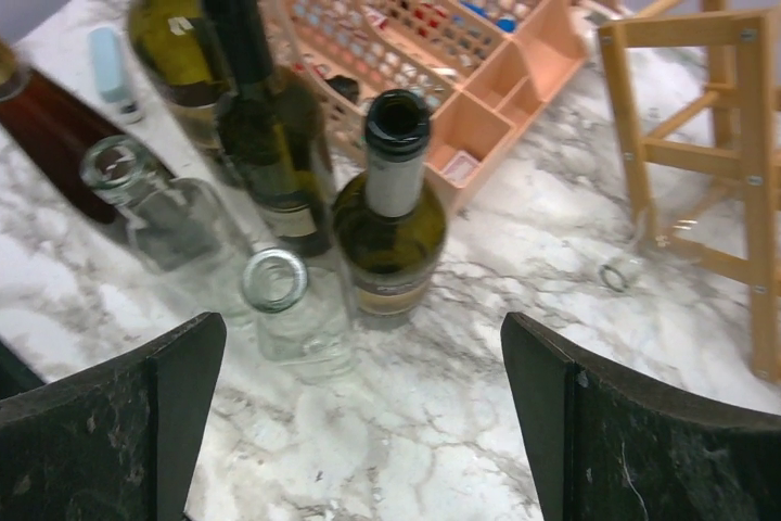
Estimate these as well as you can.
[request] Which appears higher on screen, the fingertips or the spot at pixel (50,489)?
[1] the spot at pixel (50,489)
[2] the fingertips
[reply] [2]
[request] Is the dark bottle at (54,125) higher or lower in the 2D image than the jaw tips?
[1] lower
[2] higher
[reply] [2]
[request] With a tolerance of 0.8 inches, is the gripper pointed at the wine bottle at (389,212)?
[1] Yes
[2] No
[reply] [2]
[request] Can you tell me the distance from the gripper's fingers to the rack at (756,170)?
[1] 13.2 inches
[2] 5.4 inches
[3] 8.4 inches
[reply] [1]
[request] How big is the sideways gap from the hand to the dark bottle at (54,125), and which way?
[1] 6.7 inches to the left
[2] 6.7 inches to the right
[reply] [1]
